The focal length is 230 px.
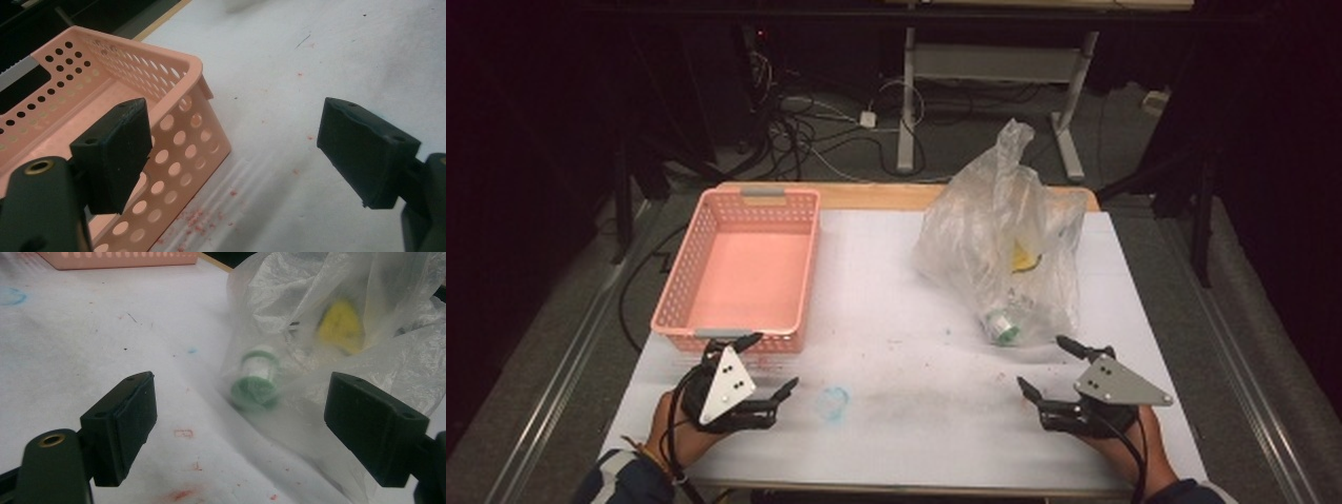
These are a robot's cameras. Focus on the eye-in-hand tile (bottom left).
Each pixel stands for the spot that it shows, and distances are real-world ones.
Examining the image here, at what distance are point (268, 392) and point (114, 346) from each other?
15.3 centimetres

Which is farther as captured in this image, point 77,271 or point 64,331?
point 77,271

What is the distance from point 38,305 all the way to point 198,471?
0.242 metres

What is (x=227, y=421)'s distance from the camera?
0.619 ft

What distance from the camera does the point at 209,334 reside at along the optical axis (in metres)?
0.286

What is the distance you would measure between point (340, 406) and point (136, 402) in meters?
0.078

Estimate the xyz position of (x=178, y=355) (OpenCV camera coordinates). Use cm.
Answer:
(-4.6, -2.3, 23.7)

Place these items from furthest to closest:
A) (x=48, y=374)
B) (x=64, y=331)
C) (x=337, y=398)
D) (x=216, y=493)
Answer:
(x=64, y=331), (x=48, y=374), (x=216, y=493), (x=337, y=398)

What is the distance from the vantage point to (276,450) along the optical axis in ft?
0.590

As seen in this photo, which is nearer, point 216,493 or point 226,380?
point 216,493

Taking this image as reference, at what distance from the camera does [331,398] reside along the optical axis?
0.314 feet

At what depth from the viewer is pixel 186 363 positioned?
0.760 feet

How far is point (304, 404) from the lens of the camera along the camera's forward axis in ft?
0.581

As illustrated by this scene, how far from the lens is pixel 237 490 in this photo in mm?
148

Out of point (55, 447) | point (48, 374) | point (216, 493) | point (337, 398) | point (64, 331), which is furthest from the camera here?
point (64, 331)

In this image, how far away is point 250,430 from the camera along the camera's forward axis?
18.8 centimetres

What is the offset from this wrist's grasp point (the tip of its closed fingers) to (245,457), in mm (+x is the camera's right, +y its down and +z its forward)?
(8, 52, 55)

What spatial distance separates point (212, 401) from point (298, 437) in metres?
0.077

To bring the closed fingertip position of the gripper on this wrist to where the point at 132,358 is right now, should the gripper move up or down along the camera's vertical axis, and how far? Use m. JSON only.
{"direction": "up", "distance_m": 0.025}

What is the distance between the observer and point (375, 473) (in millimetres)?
74

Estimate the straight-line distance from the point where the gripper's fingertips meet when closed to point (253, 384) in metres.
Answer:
0.074

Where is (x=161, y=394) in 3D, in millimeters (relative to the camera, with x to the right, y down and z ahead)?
(-51, 14, 192)

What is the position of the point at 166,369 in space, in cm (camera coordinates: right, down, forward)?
(-5.3, -0.7, 21.6)

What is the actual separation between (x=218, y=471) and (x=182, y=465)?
0.024 metres

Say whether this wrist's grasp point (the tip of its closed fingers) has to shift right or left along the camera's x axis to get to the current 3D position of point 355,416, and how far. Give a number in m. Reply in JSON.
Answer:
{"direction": "right", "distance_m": 0.040}

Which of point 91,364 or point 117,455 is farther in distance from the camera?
point 91,364
